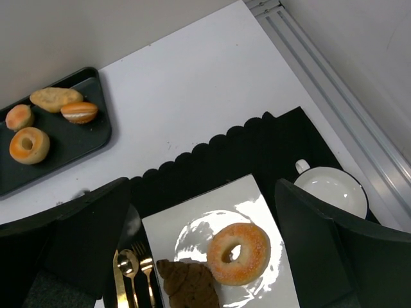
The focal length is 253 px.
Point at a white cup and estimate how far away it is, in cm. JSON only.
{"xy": [331, 189], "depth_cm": 37.8}
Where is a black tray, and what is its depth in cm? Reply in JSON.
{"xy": [96, 137], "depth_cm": 56.0}
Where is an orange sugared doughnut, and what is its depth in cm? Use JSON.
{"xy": [239, 253], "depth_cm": 37.8}
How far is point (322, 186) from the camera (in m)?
0.382
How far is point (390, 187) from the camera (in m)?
0.404
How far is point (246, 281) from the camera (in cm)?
36.0
